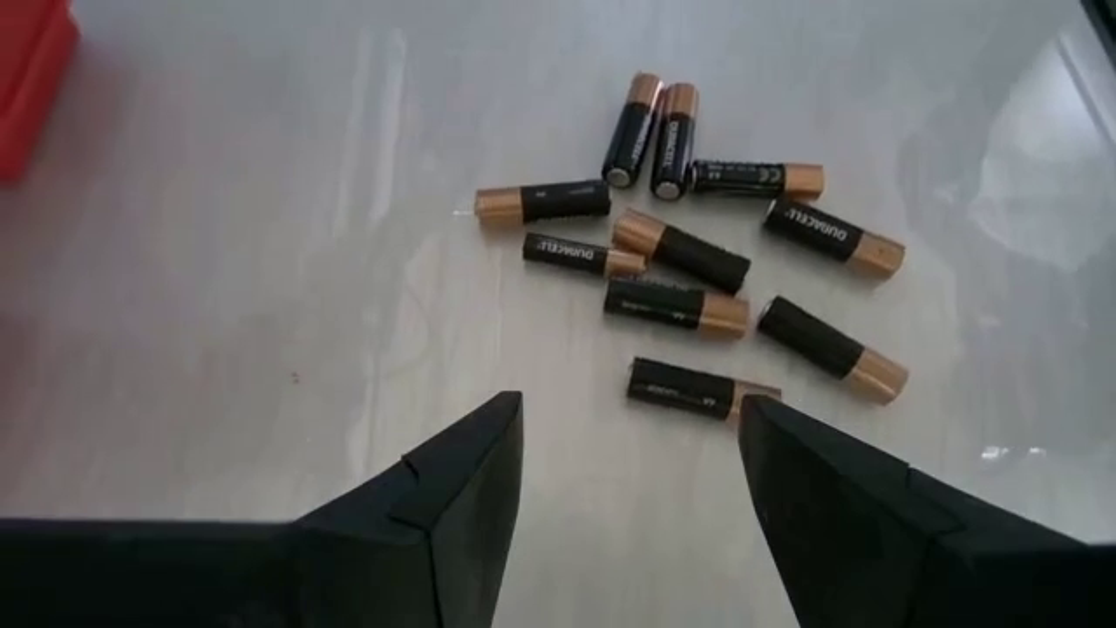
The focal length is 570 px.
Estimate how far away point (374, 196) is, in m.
0.22
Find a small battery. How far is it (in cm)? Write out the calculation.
Position in the image: (869, 374)
Endpoints: (762, 312), (900, 391)
Size in the image = sqrt((900 - 762)^2 + (391 - 312)^2) = 159 px
Real size: about 4.9 cm
Depth = focal length * real size / size in the image = 570 * 4.9 / 159 = 17.6 cm
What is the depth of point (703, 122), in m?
0.23
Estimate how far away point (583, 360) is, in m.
0.19
